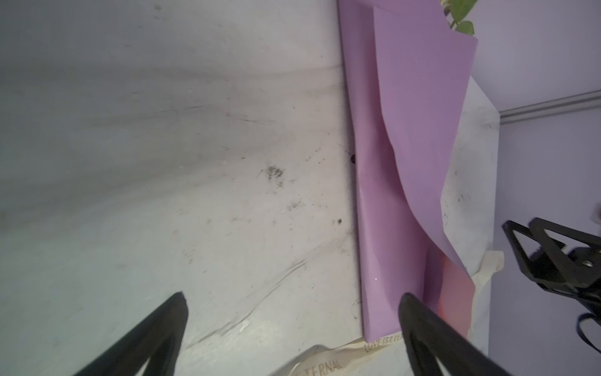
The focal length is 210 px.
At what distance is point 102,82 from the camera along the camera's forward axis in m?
0.132

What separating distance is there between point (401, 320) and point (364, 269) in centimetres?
16.7

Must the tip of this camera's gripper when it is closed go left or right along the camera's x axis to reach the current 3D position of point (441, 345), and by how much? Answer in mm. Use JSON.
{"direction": "right", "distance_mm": 49}

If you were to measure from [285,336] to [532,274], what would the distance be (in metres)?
0.388

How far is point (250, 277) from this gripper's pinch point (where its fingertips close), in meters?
0.103

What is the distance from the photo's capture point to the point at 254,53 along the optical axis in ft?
0.617

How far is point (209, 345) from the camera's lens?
16.7 centimetres

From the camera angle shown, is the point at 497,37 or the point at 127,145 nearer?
the point at 127,145

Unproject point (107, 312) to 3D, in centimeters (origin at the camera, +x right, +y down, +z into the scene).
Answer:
(-11.8, 7.5, 13.4)

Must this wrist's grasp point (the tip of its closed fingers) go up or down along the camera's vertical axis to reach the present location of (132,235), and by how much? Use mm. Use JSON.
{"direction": "up", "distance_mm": 20}

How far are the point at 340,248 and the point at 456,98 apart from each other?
279 millimetres

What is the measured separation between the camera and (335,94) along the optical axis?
0.242 meters

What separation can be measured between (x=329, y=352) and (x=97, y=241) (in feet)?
0.790

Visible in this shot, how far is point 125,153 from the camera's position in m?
0.139

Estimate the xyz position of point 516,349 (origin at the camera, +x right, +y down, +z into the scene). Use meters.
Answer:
(0.589, 0.406, 0.561)

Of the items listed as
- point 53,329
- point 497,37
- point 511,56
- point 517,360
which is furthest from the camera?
point 517,360

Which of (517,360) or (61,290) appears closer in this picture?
(61,290)

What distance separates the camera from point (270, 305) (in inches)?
7.77

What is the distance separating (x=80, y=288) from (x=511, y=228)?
520 mm

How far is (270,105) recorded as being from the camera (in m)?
0.197

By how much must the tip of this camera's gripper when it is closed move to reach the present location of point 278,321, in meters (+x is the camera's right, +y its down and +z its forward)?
(-0.015, 0.071, 0.108)

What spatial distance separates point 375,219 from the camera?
25.2cm

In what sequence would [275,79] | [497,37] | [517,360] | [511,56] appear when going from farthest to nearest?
[517,360] > [511,56] > [497,37] > [275,79]

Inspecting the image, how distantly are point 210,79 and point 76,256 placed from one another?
0.460 feet

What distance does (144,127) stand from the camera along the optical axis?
14.4 centimetres

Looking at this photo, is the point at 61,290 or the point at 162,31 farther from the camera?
the point at 162,31

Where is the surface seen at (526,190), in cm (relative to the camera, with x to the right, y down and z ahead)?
(65.1, 1.5, 59.4)
